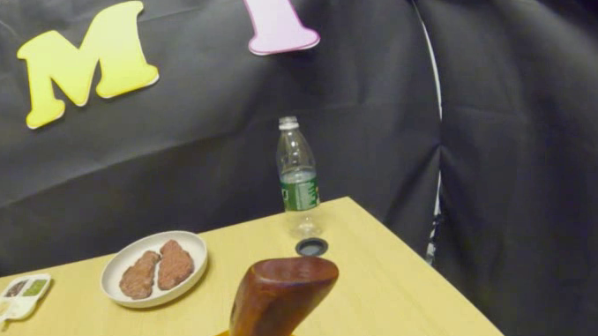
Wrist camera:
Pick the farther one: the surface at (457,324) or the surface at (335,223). surface at (335,223)
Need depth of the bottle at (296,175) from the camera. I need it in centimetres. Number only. 45.6
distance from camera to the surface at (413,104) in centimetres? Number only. 78.5
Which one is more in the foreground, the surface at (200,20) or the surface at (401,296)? surface at (401,296)
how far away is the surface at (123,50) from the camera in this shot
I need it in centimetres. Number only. 53.2
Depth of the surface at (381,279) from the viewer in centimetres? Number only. 35.0
